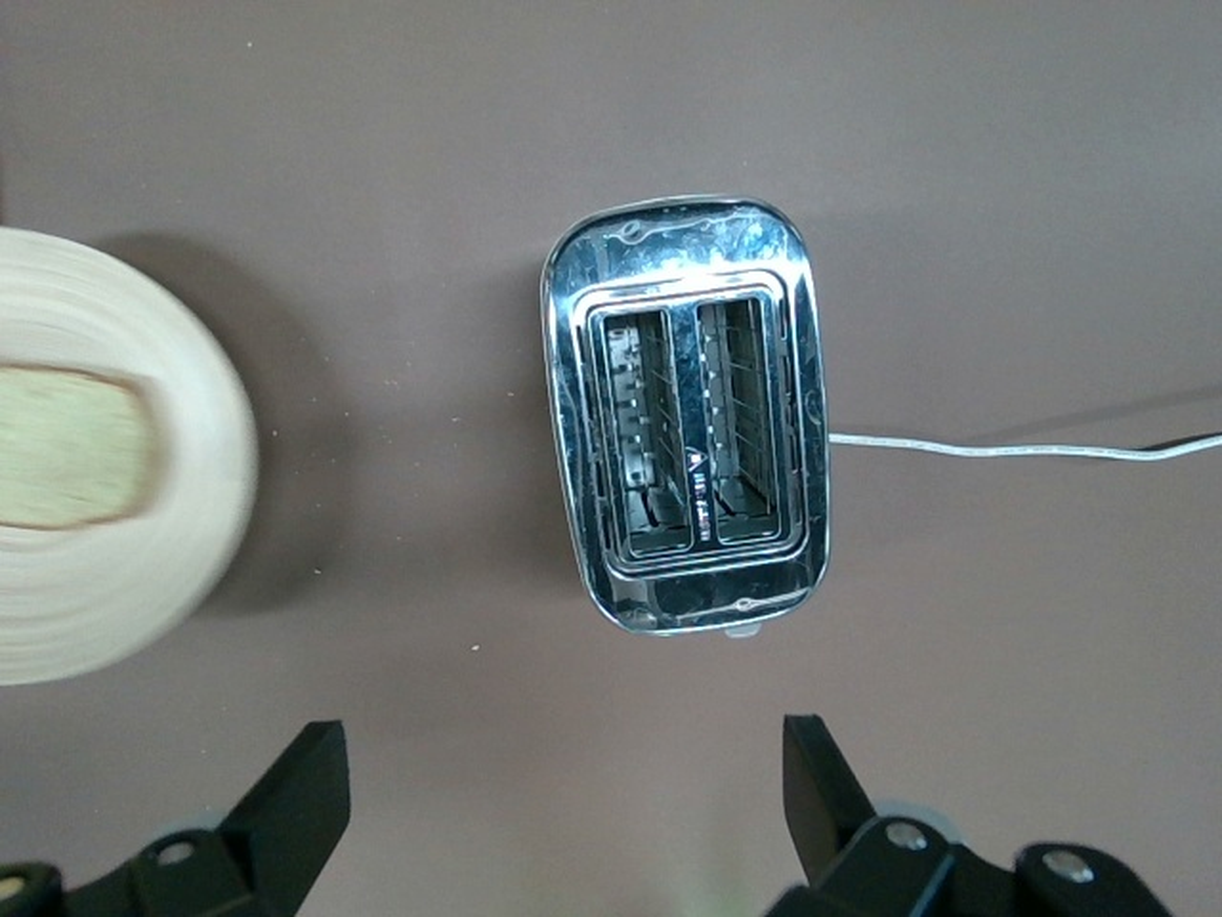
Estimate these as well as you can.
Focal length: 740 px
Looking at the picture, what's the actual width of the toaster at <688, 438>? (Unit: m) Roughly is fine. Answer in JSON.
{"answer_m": 0.16}
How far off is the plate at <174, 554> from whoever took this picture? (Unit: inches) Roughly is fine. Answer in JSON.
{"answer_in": 23}
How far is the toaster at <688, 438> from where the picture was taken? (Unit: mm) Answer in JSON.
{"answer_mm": 425}
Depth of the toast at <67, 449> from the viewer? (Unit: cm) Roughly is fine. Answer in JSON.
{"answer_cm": 55}
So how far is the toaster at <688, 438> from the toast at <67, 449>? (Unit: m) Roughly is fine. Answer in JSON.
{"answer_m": 0.47}
